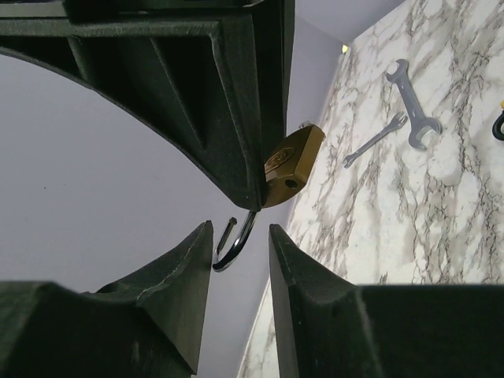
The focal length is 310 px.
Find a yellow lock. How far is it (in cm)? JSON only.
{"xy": [287, 169], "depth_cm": 12.6}
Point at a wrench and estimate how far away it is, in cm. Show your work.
Location: (398, 121)
Edge pixels: (344, 166), (404, 116)
Size in the image = sqrt((404 - 344)^2 + (166 - 116)^2) = 78 px
Real size: about 14.2 cm
Depth = focal length * real size / size in the image = 310 * 14.2 / 78 = 56.4 cm
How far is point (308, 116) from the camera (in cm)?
80.2
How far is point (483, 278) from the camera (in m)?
0.307
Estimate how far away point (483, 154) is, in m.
0.356
